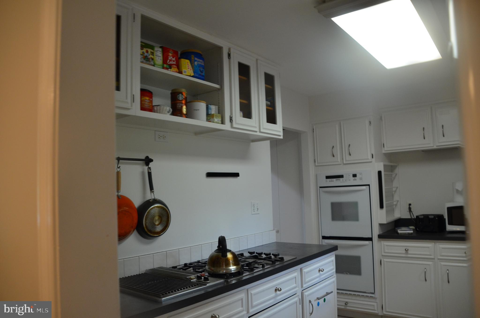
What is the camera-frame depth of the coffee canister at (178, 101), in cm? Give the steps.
Opposite edges: (178, 88), (178, 116)
Physical size across the line of sight ≈ 18.2 cm
Apparent size = 116 - 88 = 28 px
Focal length ≈ 360 px
Depth = focal length · physical size / apparent size = 360 · 18.2 / 28 = 234.0 cm
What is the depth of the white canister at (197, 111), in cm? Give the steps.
Opposite edges: (196, 100), (196, 119)
Physical size across the line of sight ≈ 13.4 cm
Apparent size = 119 - 100 = 19 px
Depth = focal length · physical size / apparent size = 360 · 13.4 / 19 = 253.9 cm
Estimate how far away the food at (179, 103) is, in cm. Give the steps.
Opposite edges: (179, 88), (178, 116)
Physical size across the line of sight ≈ 18.3 cm
Apparent size = √((179 - 178)² + (116 - 88)²) = 28 px
Depth = focal length · physical size / apparent size = 360 · 18.3 / 28 = 235.3 cm
